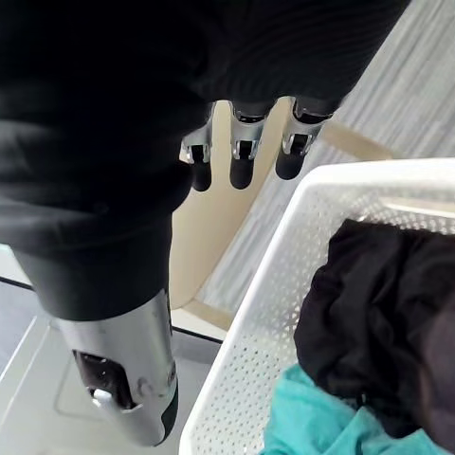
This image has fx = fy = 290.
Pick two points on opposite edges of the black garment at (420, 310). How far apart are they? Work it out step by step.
Actual size ~ 17.5 cm
Opposite edges: (390, 434), (440, 235)
Size in the image = sqrt((440 - 390)**2 + (434 - 235)**2) = 205 px
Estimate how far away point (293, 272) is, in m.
0.333
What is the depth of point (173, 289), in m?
0.448
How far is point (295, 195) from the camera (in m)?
0.323
